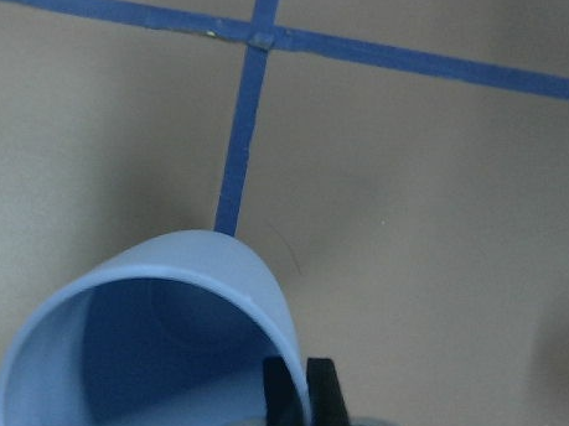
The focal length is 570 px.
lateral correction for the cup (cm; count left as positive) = 5.4
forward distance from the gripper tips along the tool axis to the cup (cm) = 5.7
